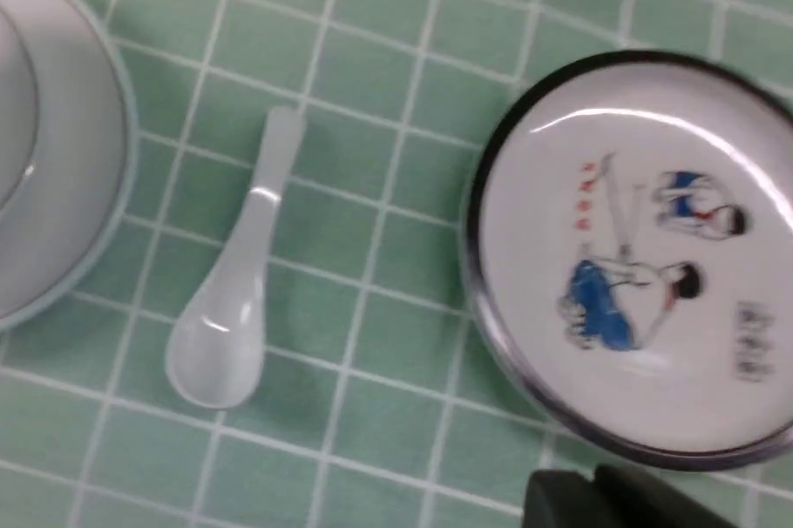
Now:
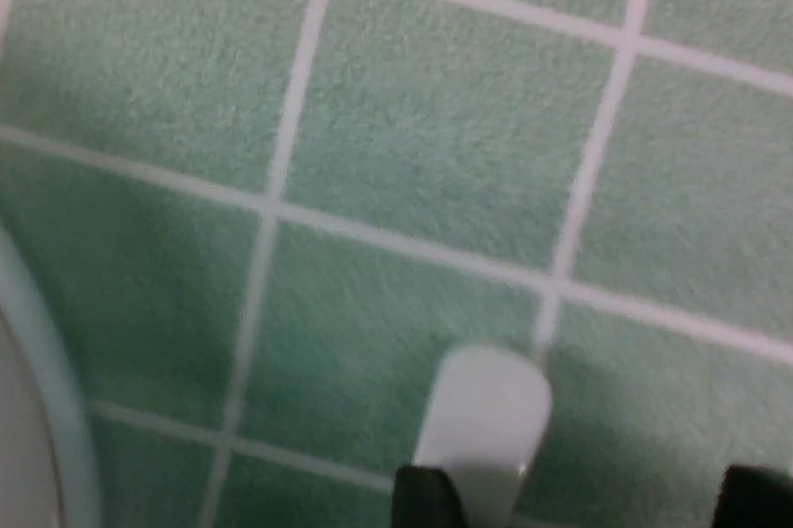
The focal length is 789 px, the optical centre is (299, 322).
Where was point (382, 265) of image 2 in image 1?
[252, 82]
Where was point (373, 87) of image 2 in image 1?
[249, 25]
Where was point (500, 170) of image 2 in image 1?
[293, 54]
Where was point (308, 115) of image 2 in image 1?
[227, 32]
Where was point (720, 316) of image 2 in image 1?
[370, 106]
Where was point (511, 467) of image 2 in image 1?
[299, 149]
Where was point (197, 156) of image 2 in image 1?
[187, 43]
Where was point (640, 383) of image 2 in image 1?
[345, 128]
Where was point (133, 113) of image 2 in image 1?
[165, 28]
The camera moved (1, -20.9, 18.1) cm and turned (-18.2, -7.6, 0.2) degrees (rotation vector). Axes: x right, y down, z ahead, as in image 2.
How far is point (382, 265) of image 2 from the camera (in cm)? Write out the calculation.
Match in image 1: (252, 82)
Lens distortion: small
Corrected for the turn = (252, 82) rotated by (18.2, 7.6, -0.2) degrees = (357, -234)
Shift in y = -234 - 265 = -499 px
Pixels from centre = -234 - 322 = -556 px
Depth = (focal length · move down - pixels from centre · move ahead) / shift = (789 · (-20.9) - (-556) · 18.1) / (-499) = (-16490.1 - (-10063.6)) / (-499) = -6426.5 / (-499) = 12.9 cm
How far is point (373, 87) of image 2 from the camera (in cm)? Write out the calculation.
Match in image 1: (249, 25)
Lens distortion: small
Corrected for the turn = (249, 25) rotated by (18.2, 7.6, -0.2) degrees = (354, -313)
Shift in y = -313 - 87 = -400 px
Pixels from centre = -313 - 322 = -635 px
Depth = (focal length · move down - pixels from centre · move ahead) / shift = (789 · (-20.9) - (-635) · 18.1) / (-400) = (-16490.1 - (-11493.5)) / (-400) = -4996.6 / (-400) = 12.5 cm
